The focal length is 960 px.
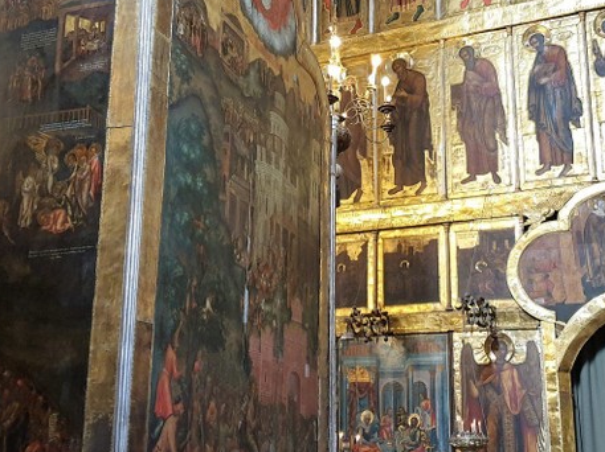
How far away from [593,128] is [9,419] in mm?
8720

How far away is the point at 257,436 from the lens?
5148 millimetres

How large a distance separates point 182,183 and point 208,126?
427 mm

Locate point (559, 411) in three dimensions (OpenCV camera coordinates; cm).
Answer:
(284, 205, 1066)

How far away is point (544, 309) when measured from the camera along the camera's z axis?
10.9 meters

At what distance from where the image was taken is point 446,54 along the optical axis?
12403mm

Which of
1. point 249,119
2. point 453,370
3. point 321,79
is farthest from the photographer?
point 453,370

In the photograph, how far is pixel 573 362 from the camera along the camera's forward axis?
36.0 feet

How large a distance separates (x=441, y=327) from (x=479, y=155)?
219 cm

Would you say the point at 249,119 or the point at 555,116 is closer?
the point at 249,119

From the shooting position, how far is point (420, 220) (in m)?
11.8

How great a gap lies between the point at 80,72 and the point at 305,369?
2300 mm

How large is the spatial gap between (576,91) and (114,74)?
324 inches

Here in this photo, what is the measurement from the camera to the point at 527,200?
37.3 ft

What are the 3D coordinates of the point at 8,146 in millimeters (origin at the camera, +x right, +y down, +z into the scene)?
(-1416, -388, 4659)

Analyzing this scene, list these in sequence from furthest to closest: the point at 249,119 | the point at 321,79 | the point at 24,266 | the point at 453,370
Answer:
the point at 453,370
the point at 321,79
the point at 249,119
the point at 24,266

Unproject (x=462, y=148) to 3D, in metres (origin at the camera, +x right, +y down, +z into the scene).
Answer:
(2.00, -0.97, 11.92)

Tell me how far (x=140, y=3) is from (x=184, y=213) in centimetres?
102

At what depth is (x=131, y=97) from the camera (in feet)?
14.5

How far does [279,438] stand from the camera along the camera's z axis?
17.8ft

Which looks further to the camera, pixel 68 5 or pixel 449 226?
pixel 449 226

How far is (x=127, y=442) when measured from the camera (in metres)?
4.03

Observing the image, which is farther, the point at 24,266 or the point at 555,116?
the point at 555,116
